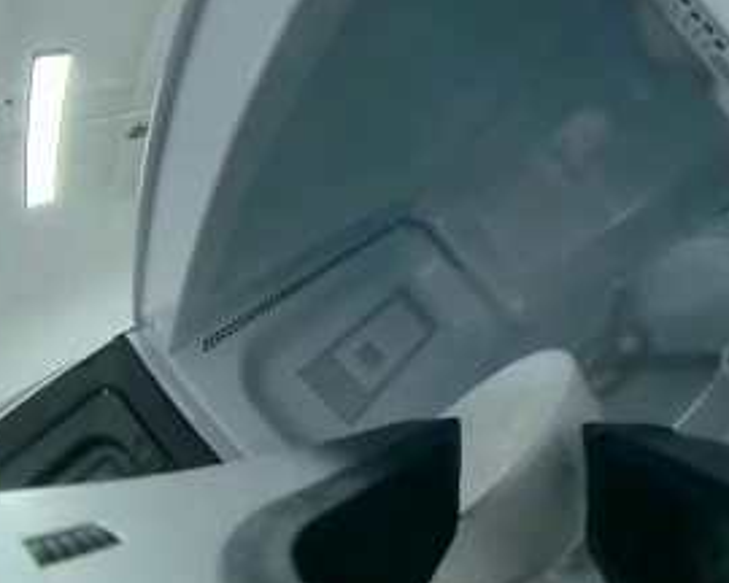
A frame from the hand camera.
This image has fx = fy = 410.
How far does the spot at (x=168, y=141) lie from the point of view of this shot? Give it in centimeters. Roughly 13.5 cm.
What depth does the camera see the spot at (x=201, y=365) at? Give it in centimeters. Roughly 25.8 cm from the viewpoint.
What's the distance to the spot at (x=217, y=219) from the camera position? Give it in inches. Estimated at 5.9 in.
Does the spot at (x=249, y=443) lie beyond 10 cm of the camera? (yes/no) Yes.
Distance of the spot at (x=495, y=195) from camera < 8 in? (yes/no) No.
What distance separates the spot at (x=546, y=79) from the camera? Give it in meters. It's 0.268 m away.
